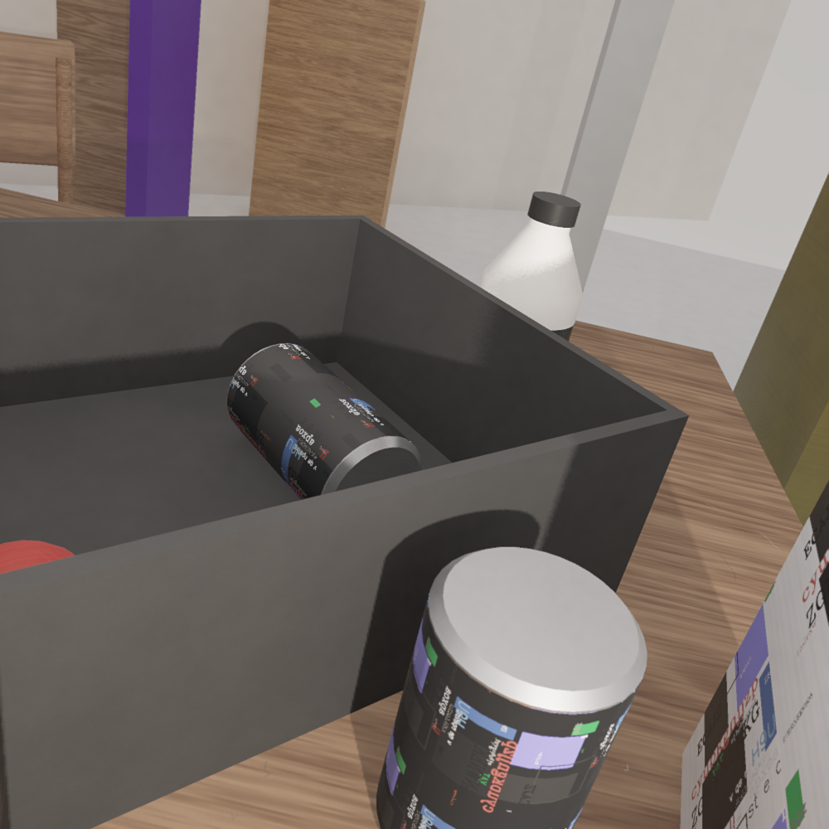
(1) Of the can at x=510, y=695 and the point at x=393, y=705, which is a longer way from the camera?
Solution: The point at x=393, y=705.
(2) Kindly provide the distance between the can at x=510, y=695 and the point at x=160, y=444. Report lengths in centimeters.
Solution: 32.3 cm.
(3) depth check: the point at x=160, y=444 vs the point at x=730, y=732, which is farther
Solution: The point at x=160, y=444.
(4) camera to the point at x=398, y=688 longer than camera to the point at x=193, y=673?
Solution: Yes.
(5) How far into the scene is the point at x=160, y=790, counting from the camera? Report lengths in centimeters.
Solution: 29.9 cm.
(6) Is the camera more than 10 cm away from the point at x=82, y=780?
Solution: Yes.
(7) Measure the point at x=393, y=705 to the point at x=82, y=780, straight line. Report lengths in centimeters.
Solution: 13.5 cm.
